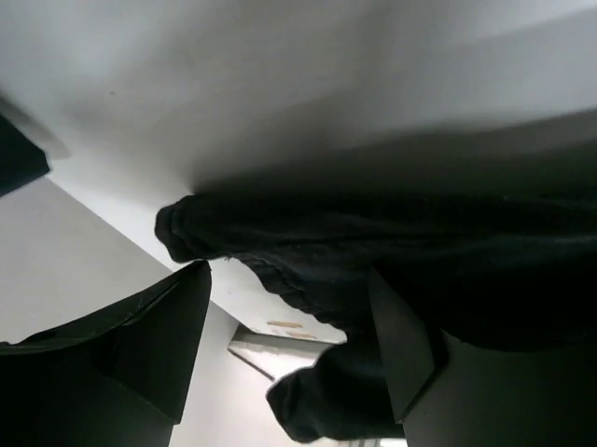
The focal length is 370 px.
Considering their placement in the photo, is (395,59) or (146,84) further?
(146,84)

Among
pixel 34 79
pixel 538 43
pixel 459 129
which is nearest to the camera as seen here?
pixel 538 43

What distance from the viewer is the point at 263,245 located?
133mm

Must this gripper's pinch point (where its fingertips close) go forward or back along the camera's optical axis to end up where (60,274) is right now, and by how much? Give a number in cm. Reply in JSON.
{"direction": "forward", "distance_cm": 6.9}

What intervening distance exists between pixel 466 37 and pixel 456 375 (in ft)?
0.205

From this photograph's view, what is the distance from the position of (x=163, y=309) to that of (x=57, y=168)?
0.356ft

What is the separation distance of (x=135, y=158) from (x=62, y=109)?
0.028 meters

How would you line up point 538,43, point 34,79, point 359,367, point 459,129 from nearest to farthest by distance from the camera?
point 538,43 → point 459,129 → point 34,79 → point 359,367

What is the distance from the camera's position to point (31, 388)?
0.171 ft

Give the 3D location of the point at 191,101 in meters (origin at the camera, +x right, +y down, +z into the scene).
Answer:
(-0.031, -0.037, 0.104)

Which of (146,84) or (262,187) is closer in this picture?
(146,84)

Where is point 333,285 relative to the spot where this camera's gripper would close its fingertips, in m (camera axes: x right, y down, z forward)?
(0.019, 0.007, 0.001)

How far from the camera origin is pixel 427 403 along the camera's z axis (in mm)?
79

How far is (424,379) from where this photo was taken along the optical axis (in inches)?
3.14

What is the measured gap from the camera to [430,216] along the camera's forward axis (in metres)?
0.105

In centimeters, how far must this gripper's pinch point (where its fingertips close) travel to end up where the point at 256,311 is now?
10.9

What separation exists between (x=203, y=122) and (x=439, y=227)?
7.6 centimetres

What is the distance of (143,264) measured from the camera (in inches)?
10.20

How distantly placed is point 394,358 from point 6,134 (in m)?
0.158

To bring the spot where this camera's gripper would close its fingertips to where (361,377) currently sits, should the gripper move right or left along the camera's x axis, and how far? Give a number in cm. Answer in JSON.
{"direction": "right", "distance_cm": 3.2}

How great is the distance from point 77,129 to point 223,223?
0.064 meters

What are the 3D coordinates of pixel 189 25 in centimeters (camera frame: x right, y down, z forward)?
(-2.6, -4.7, 8.4)

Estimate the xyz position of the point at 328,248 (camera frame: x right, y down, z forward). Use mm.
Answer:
(9, 7, 124)

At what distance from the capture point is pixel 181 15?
8.3cm

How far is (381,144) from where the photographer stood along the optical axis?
9.7cm

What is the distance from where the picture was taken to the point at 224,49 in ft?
0.285

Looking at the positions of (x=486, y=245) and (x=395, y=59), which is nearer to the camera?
(x=395, y=59)
